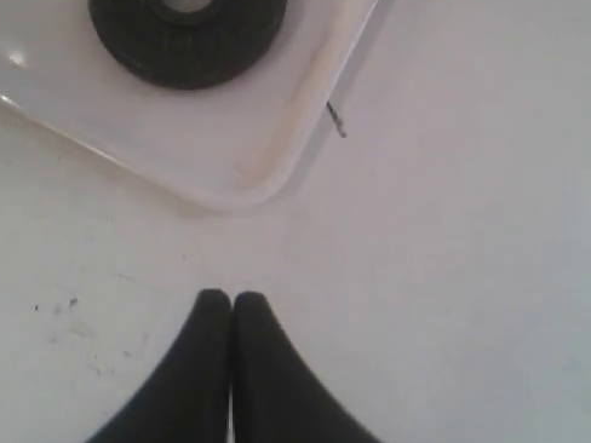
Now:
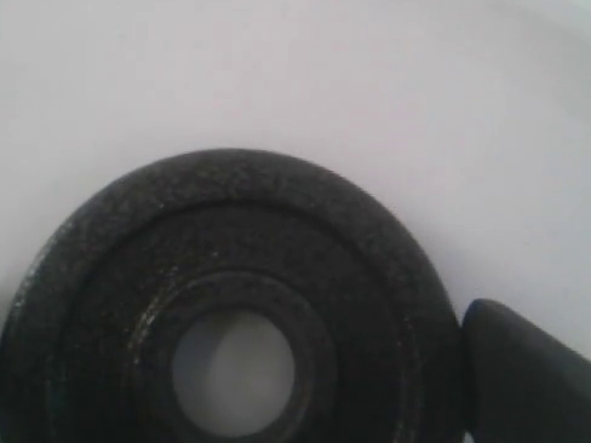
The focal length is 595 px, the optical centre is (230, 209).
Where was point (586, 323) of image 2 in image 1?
[314, 14]
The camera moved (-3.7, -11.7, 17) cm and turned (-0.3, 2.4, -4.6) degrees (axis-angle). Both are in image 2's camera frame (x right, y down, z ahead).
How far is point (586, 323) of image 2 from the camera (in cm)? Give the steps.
Match in image 1: (314, 14)
Lens distortion: small
With the camera's turn undone = (314, 14) rotated by (0.3, -2.4, 4.6) degrees = (304, 18)
Shift in y = 18 - 323 = -305 px
Pixels from centre = 18 - 209 = -191 px
Depth = (focal length * move down - pixels from centre * move ahead) / shift = (595 * (-11.7) - (-191) * 17) / (-305) = (-6961.5 - (-3247)) / (-305) = -3714.5 / (-305) = 12.2 cm
